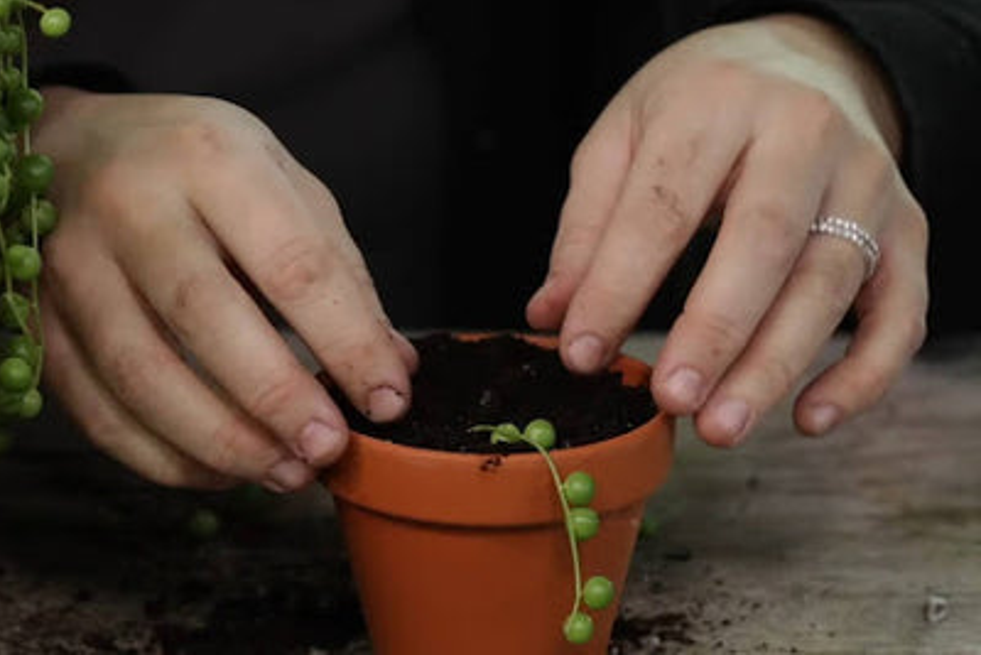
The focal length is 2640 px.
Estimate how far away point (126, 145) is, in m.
0.739
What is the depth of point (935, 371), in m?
0.964
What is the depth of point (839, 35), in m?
0.897
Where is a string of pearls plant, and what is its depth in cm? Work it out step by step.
Pixel: (572, 521)
Edges: (533, 420), (592, 636)
Apparent size = √((592 − 533)² + (636 − 420)²) = 224 px
True size ≈ 5.8 cm
Depth = focal length × true size ÷ apparent size = 2640 × 5.8 ÷ 224 = 68.4 cm
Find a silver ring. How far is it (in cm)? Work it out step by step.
Pixel: (849, 236)
Edges: (817, 217), (876, 258)
Apparent size = √((876 − 817)² + (258 − 217)²) = 72 px
True size ≈ 2.1 cm
Depth = focal length × true size ÷ apparent size = 2640 × 2.1 ÷ 72 = 77.0 cm
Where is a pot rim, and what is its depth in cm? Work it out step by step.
Pixel: (503, 472)
Edges: (332, 491), (673, 452)
Apparent size = √((673 − 332)² + (491 − 452)²) = 343 px
True size ≈ 9.0 cm
Depth = focal length × true size ÷ apparent size = 2640 × 9.0 ÷ 343 = 69.3 cm
